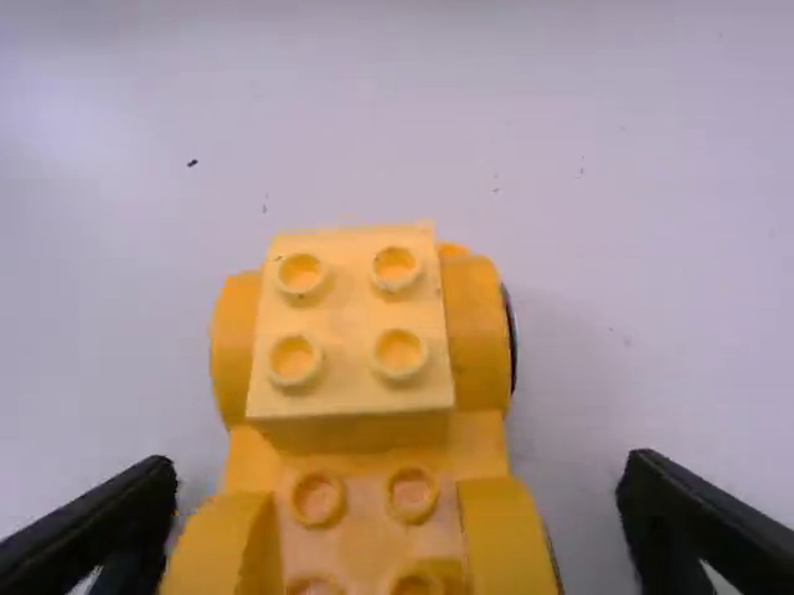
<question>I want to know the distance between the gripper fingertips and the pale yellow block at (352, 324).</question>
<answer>About 37 millimeters.</answer>
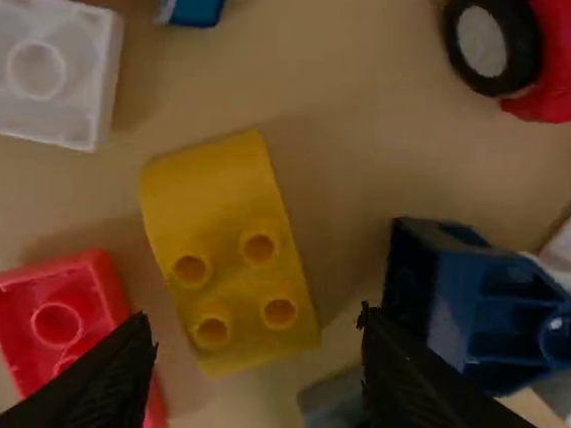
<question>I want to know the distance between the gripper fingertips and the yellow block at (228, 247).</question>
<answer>About 22 millimeters.</answer>
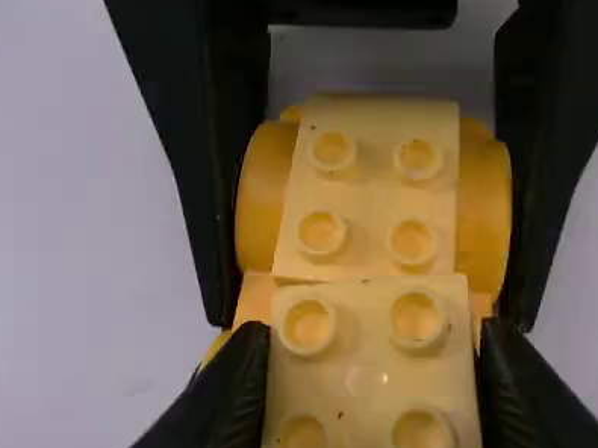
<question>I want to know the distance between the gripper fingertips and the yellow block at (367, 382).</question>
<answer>About 8 millimeters.</answer>
